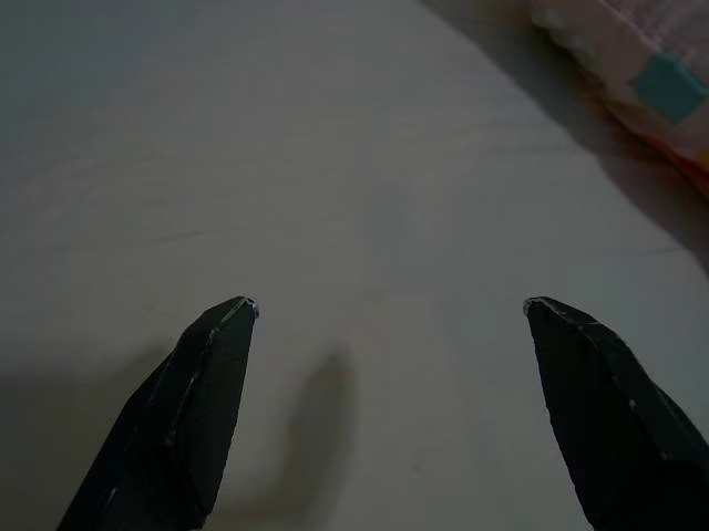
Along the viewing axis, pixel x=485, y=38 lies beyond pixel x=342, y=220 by 13.1cm.
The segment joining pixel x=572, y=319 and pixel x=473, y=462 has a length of 9.4cm.
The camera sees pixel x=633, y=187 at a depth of 28.9cm.
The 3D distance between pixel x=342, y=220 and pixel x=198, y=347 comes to 14.2cm.
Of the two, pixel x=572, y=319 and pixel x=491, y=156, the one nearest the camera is pixel x=572, y=319.
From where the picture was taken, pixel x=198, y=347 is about 8.1cm away.
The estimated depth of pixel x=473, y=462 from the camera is 16.2cm.
